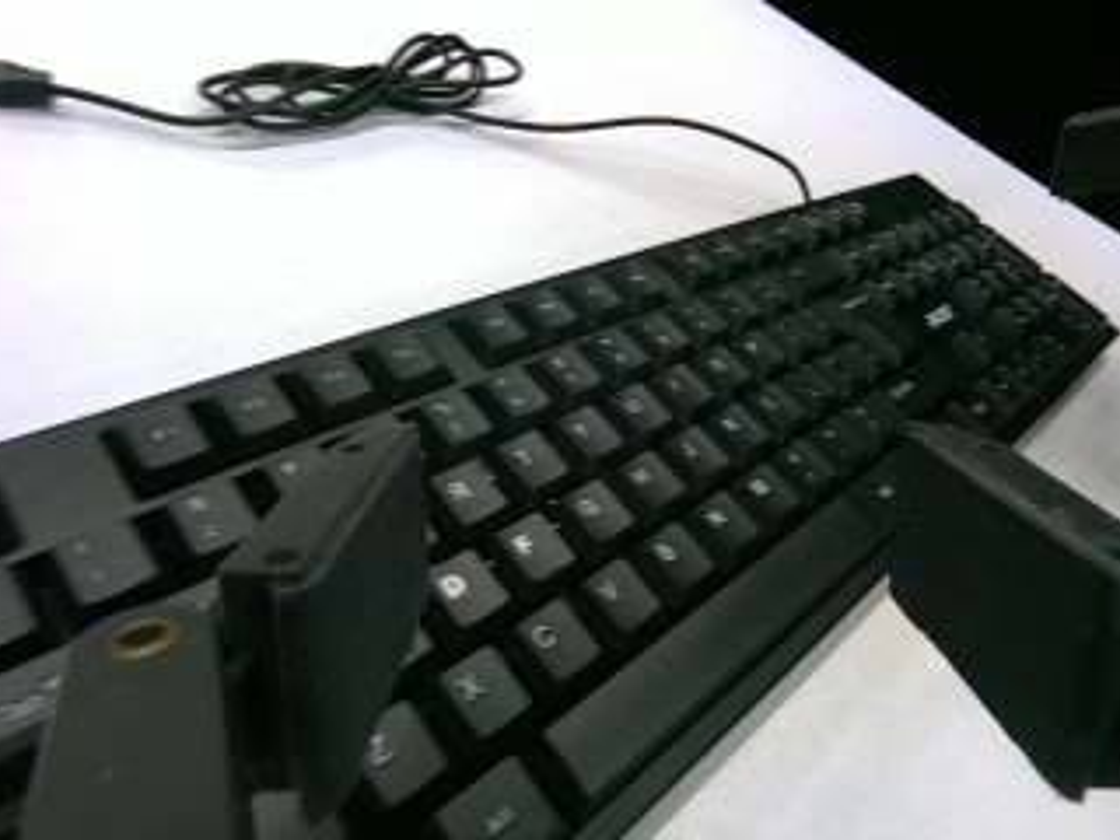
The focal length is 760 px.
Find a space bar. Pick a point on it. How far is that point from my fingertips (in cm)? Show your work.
Where the fingertips would meet: pixel (666, 471), depth: about 11.4 cm
Space bar: pixel (600, 743), depth: about 14.4 cm
Ahead = object depth - fingertip depth = 14.4 - 11.4 = 3.0 cm
Right of the fingertips: about -1.0 cm
Down from the fingertips: about 5.4 cm
Distance = sqrt(ahead^2 + right^2 + down^2) = sqrt(3.0^2 + (-1.0)^2 + 5.4^2) = 6.3 cm
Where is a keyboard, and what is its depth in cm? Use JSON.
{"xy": [659, 404], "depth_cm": 20.9}
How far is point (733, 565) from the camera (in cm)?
18.5
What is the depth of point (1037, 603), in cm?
7.4
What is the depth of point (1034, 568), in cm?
7.4
